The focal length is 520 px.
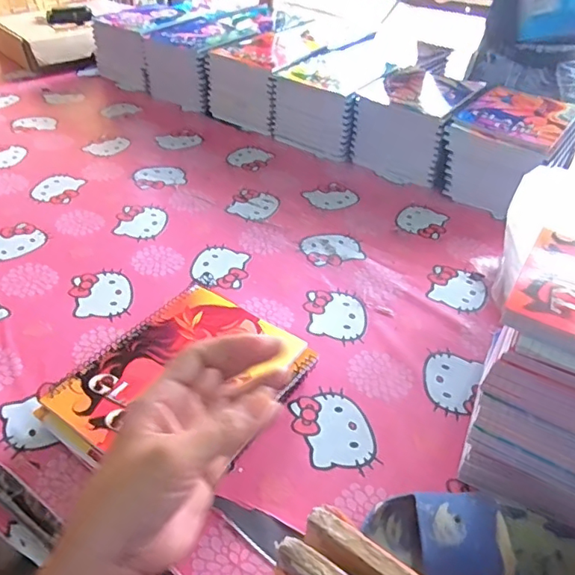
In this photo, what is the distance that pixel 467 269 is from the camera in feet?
2.276

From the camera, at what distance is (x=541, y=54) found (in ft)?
4.158

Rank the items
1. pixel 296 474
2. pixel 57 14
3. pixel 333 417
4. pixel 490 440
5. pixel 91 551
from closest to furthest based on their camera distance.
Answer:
1. pixel 91 551
2. pixel 490 440
3. pixel 296 474
4. pixel 333 417
5. pixel 57 14

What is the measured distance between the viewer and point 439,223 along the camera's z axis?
0.772 m

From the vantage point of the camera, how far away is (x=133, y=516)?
0.240m

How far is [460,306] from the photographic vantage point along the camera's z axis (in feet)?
2.079

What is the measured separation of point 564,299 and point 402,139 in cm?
55.9

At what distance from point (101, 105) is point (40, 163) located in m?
0.270

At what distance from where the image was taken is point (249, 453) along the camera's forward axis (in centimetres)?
46.2

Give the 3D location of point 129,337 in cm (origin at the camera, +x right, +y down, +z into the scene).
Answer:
(-15.3, 4.9, 50.6)

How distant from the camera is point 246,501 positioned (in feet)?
1.415

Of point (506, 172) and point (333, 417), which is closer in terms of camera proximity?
point (333, 417)

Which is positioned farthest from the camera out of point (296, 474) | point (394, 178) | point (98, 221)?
point (394, 178)

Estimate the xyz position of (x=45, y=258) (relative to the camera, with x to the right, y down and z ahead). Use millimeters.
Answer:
(-312, -37, 673)

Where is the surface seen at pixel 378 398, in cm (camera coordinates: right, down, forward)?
(9.1, 11.1, 52.2)

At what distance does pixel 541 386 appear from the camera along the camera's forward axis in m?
0.362

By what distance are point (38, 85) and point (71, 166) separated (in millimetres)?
388

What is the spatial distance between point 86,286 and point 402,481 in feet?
1.389

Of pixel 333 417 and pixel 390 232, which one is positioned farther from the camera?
pixel 390 232

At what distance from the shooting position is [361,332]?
595 millimetres

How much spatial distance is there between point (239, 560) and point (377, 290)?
0.359 metres

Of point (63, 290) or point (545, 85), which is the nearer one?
point (63, 290)

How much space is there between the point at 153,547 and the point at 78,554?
0.033 m
